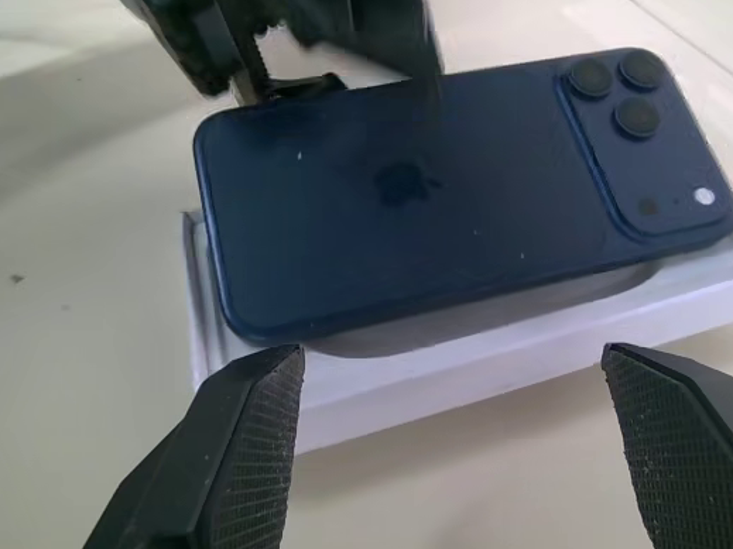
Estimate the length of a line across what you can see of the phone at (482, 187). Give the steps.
True size ≈ 14.7 cm
Edge pixels: (209, 235), (709, 149)
Size in pixels = √((709 - 209)² + (235 - 149)²) = 507 px
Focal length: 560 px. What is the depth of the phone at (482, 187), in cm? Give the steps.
Depth = focal length · true size / size in pixels = 560 · 14.7 / 507 = 16.2 cm
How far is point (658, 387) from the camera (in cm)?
8.2
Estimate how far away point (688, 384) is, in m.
0.077
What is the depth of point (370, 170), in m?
0.155
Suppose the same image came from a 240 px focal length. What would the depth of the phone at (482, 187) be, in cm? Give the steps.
Depth = focal length · true size / size in pixels = 240 · 14.7 / 507 = 7.0 cm
